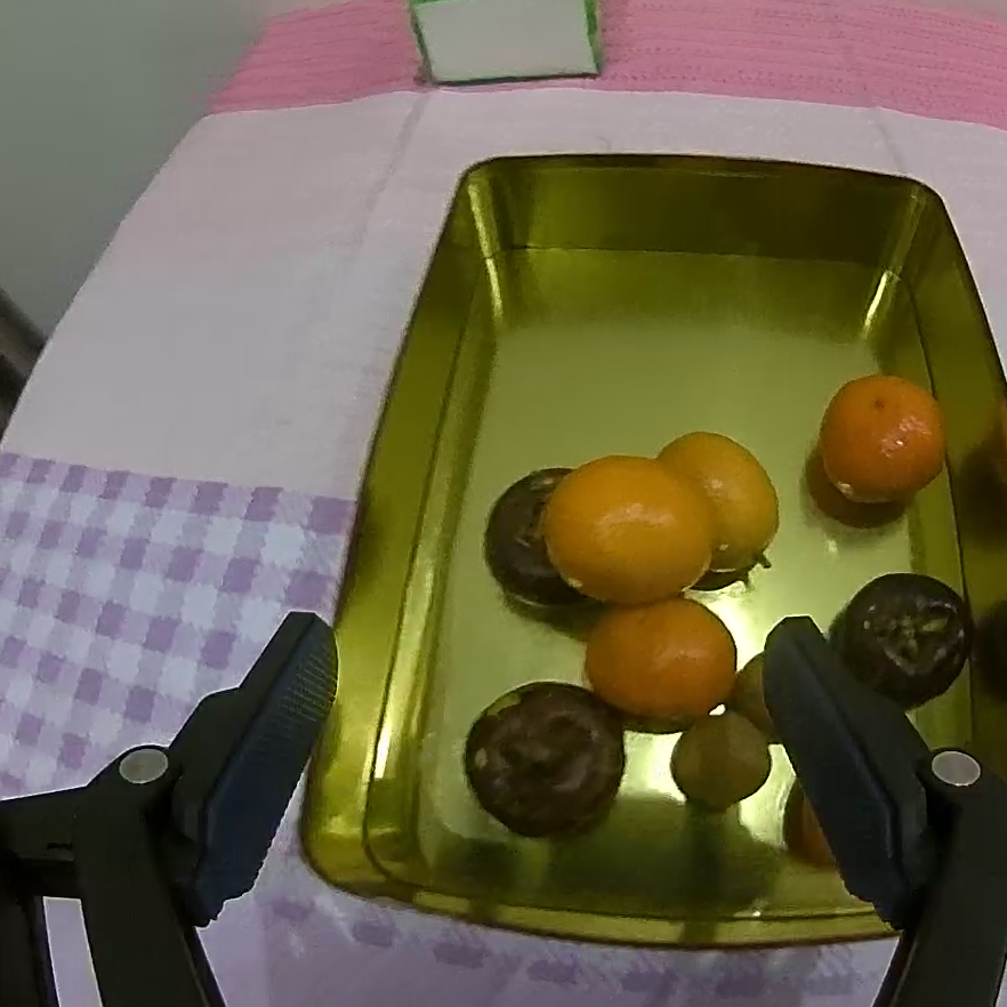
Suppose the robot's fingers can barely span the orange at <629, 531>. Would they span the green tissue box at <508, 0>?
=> No.
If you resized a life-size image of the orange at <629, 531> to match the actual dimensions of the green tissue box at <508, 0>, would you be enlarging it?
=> Yes.
